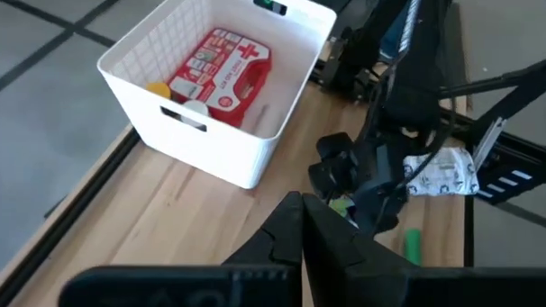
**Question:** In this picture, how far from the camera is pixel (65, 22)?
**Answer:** 193.2 centimeters.

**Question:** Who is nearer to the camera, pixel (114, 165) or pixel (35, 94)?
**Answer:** Pixel (114, 165).

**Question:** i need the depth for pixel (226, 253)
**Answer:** 53.2 centimeters.

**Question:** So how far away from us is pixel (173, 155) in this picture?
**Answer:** 59.9 centimeters.

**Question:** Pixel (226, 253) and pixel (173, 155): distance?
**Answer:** 22.5 centimeters.

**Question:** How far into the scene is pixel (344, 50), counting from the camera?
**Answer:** 76.1 centimeters.

